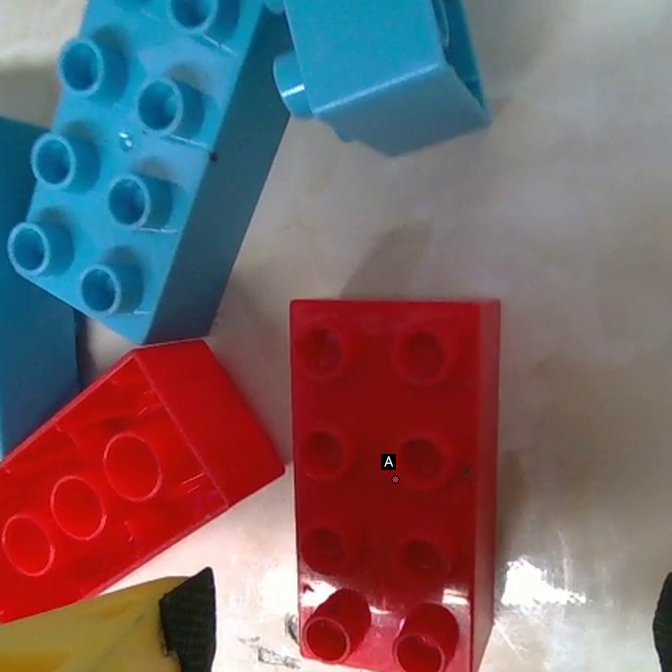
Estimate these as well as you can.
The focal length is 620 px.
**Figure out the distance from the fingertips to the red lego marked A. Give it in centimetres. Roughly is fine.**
2

